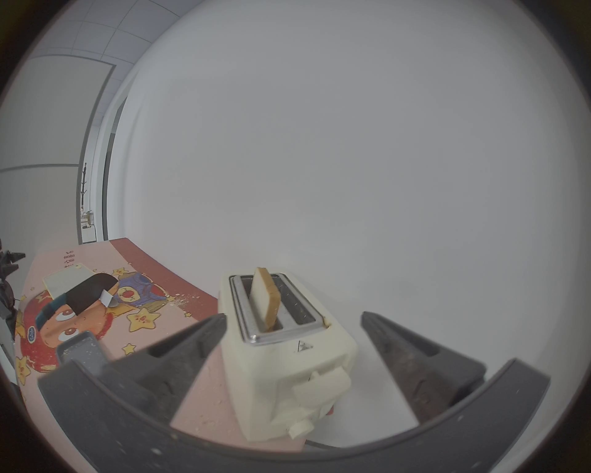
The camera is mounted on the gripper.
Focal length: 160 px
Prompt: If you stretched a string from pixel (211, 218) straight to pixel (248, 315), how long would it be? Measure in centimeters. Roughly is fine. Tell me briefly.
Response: distance from pixel (211, 218) to pixel (248, 315) is roughly 28 cm

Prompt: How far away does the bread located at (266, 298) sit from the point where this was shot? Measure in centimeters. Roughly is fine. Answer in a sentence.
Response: The bread located at (266, 298) lies at roughly 17 cm from the camera.

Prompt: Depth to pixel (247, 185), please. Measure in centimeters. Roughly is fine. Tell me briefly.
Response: The distance between the lens and pixel (247, 185) is 31 cm.

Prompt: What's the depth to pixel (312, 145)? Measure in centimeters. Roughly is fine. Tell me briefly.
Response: The depth of pixel (312, 145) is 25 cm.

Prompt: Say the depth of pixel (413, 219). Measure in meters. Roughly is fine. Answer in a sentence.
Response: From the viewpoint of this photo, pixel (413, 219) is 0.21 m away.

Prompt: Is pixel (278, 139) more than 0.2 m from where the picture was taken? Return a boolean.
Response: True

